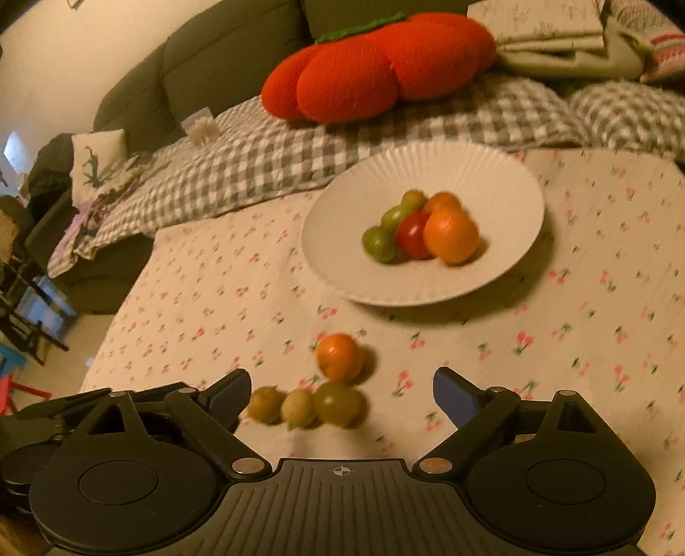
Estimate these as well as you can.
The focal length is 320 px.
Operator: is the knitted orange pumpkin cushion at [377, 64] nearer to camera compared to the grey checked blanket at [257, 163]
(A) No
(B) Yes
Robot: (B) Yes
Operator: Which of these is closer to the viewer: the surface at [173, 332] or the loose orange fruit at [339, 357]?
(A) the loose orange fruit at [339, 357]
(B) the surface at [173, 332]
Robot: (A) the loose orange fruit at [339, 357]
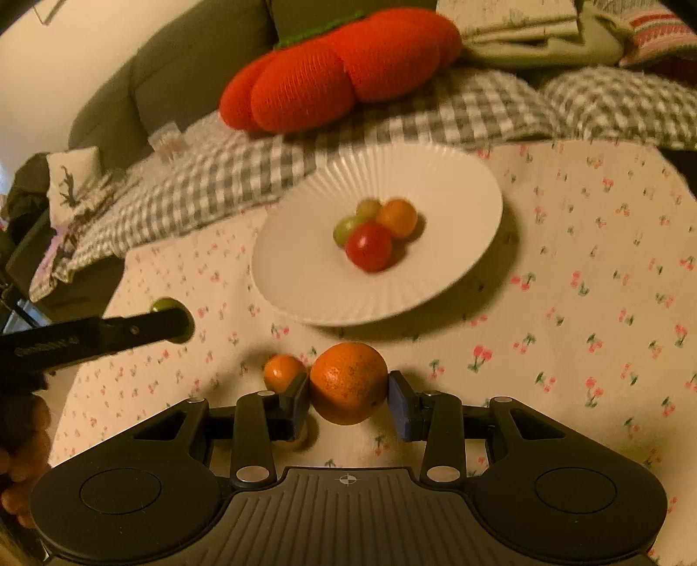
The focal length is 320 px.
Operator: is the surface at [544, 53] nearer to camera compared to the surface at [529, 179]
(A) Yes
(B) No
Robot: (B) No
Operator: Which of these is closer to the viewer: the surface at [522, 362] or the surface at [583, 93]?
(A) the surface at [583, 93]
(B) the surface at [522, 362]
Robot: (B) the surface at [522, 362]
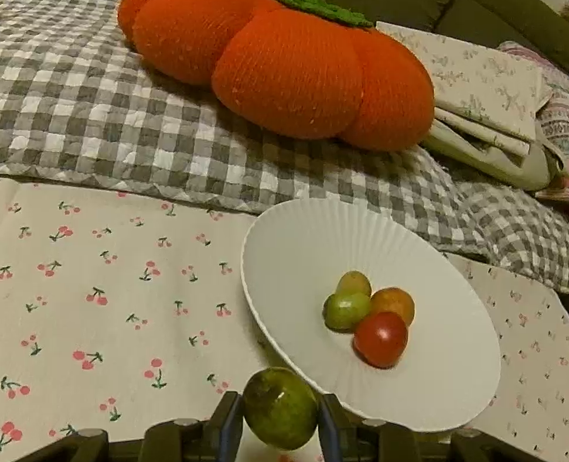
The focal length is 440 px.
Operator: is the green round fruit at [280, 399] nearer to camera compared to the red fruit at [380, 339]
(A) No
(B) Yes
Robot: (B) Yes
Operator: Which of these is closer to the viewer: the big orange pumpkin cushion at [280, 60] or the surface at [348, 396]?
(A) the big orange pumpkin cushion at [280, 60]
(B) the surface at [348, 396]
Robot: (B) the surface at [348, 396]
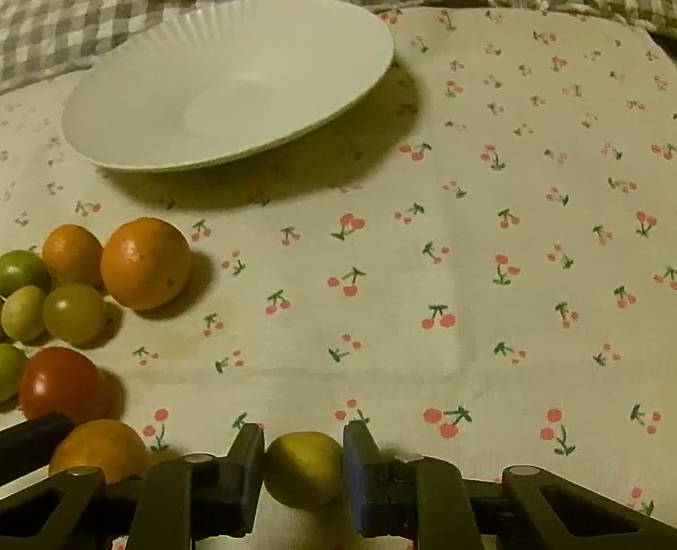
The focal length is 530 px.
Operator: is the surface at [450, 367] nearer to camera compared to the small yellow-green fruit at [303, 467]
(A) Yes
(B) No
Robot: (B) No
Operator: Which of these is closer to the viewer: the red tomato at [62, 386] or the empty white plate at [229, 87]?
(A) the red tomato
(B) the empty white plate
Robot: (A) the red tomato
